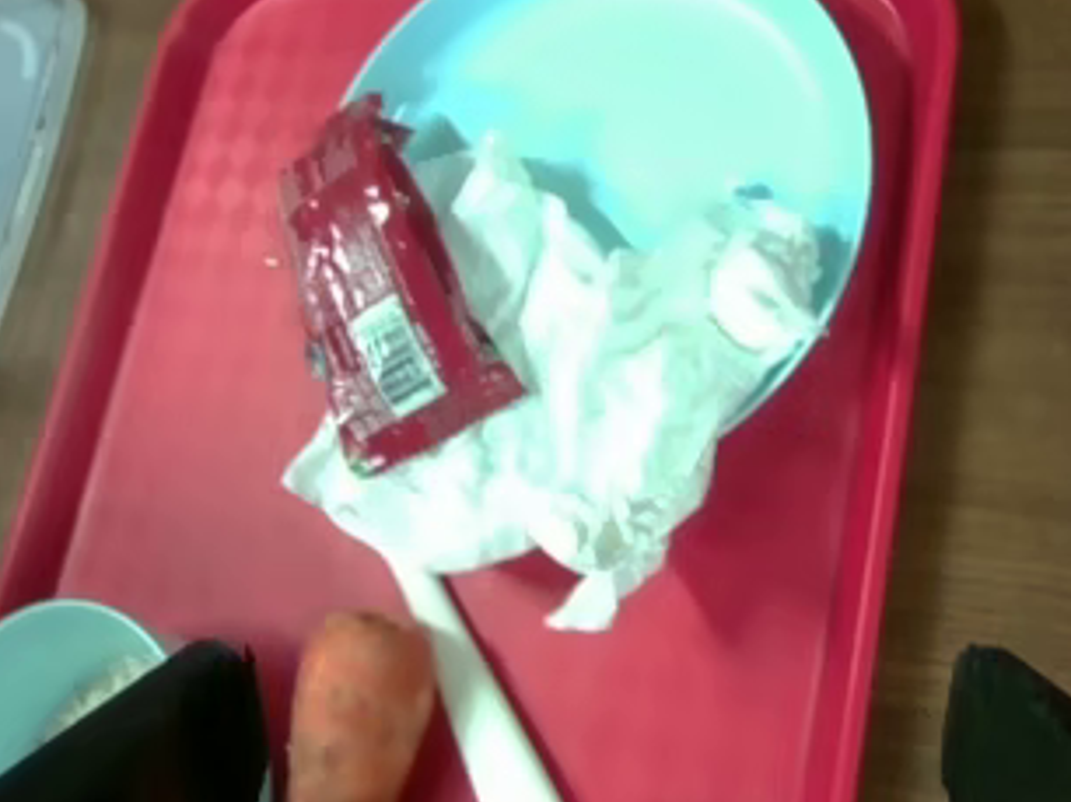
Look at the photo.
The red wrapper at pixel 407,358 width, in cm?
4.6 cm.
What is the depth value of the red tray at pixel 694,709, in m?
0.303 m.
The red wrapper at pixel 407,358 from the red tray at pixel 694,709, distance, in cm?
12.4 cm.
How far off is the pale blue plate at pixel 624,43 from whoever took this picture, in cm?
36.9 cm.
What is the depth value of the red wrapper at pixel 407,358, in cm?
32.3 cm.
